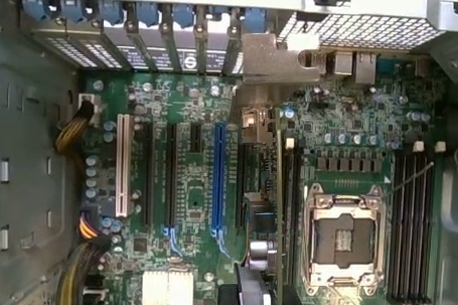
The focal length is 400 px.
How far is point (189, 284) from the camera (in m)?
0.349
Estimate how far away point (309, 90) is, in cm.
34.7
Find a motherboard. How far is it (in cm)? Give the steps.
Pixel: (180, 181)
Edge pixels: (81, 202), (438, 197)
Size in the image = √((438 - 81)² + (202 - 197)²) = 357 px
True size ≈ 32.1 cm
Distance = focal length × true size / size in the image = 400 × 32.1 / 357 = 36.0 cm
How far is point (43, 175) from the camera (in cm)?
27.5
